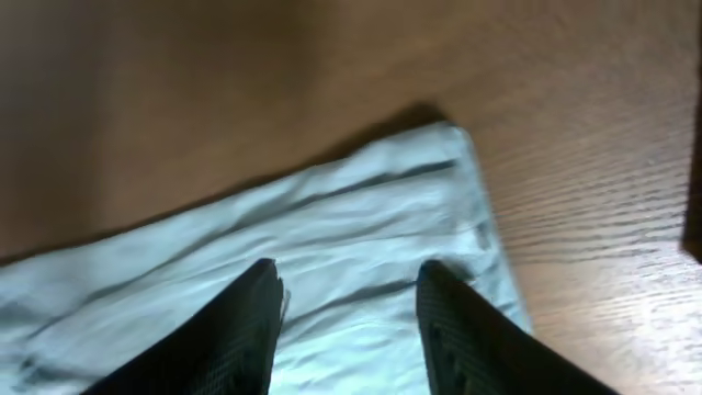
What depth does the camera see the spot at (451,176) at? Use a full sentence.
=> The spot at (451,176) sits 186 millimeters from the camera.
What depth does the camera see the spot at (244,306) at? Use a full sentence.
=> The spot at (244,306) sits 74 millimeters from the camera.
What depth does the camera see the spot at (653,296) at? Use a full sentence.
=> The spot at (653,296) sits 174 millimeters from the camera.
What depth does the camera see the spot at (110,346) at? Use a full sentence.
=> The spot at (110,346) sits 317 millimeters from the camera.
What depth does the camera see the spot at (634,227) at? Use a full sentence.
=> The spot at (634,227) sits 168 millimeters from the camera.
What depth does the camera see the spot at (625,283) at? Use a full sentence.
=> The spot at (625,283) sits 176 millimeters from the camera.
